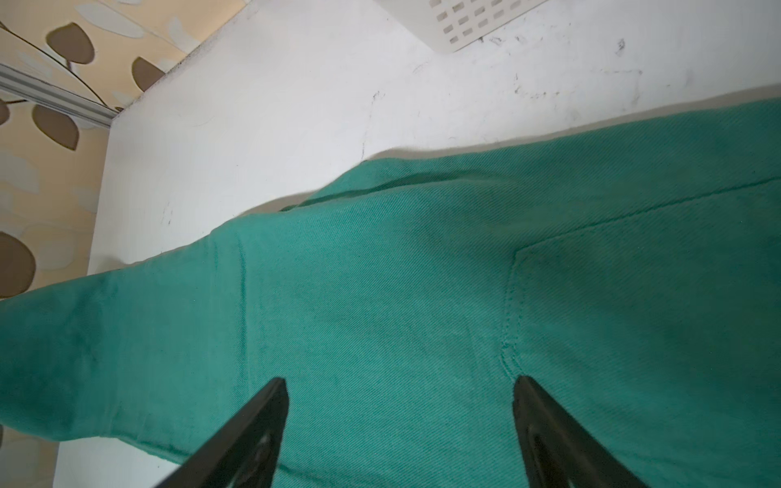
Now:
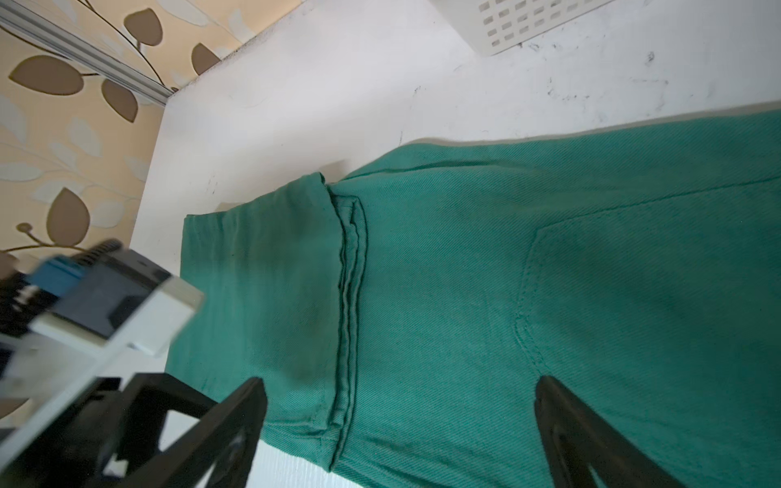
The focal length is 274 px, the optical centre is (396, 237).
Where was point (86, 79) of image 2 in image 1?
[11, 108]
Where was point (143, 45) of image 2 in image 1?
[74, 64]
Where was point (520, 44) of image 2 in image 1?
[481, 39]
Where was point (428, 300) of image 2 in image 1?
[406, 333]
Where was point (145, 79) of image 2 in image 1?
[83, 101]
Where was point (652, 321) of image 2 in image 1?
[648, 344]
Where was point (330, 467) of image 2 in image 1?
out of view
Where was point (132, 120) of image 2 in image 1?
[73, 147]
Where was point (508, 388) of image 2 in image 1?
[500, 429]
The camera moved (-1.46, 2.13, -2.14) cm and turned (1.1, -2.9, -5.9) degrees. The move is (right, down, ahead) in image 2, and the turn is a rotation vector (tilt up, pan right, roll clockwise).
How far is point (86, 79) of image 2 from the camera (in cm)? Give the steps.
Same point in image 1: (11, 108)
Lens distortion: small, but non-square pixels can throw off triangulation
Depth by eye ≈ 57.5 cm
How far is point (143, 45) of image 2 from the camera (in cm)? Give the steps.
Same point in image 1: (74, 64)
Lens distortion: small, but non-square pixels can throw off triangulation
Depth by eye ≈ 51.9 cm
